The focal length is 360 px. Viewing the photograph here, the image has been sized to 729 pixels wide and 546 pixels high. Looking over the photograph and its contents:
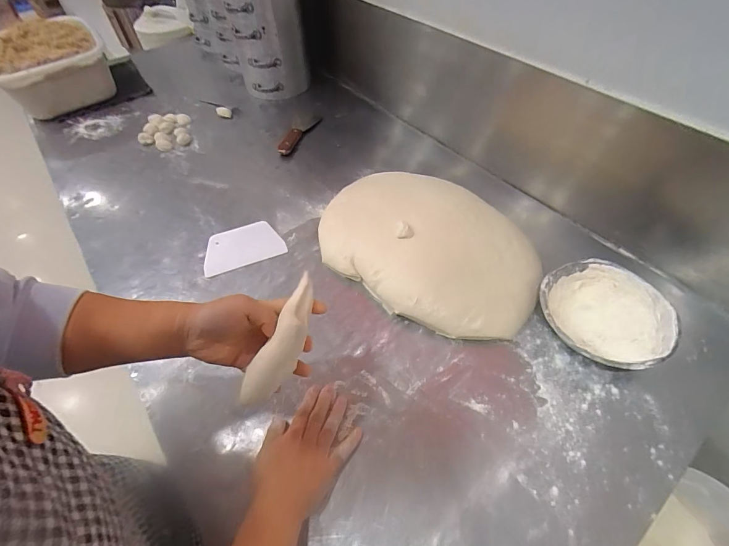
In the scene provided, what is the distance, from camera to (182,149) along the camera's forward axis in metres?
0.88

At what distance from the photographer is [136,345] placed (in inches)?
14.63

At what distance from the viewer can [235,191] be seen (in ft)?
2.55

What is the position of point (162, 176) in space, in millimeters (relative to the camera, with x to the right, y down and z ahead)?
(-472, -226, 831)

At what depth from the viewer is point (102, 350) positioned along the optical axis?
0.36 meters

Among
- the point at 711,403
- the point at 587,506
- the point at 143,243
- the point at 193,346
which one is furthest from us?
the point at 143,243

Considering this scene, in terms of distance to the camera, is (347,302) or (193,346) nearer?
(193,346)

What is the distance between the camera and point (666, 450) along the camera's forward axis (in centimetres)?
45.3

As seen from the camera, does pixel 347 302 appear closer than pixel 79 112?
Yes

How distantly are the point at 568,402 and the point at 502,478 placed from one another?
0.14 metres

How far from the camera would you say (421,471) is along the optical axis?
1.476 feet

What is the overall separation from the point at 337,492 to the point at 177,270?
46.4 centimetres

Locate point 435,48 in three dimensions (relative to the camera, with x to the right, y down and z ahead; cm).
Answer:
(16.0, -50.9, 80.7)

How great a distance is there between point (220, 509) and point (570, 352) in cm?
52.3

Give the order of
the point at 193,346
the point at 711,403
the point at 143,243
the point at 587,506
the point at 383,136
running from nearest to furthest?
the point at 193,346, the point at 587,506, the point at 711,403, the point at 143,243, the point at 383,136

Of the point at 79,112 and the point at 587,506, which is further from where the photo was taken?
the point at 79,112

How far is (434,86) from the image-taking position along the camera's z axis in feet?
3.05

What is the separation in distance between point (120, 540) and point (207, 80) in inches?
56.83

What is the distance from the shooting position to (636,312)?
1.733 ft

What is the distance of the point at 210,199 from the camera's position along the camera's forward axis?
764 millimetres

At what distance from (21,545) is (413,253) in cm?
51.1

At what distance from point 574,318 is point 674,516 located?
403mm

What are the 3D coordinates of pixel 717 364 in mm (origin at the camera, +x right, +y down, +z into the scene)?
(530, 137, 535)
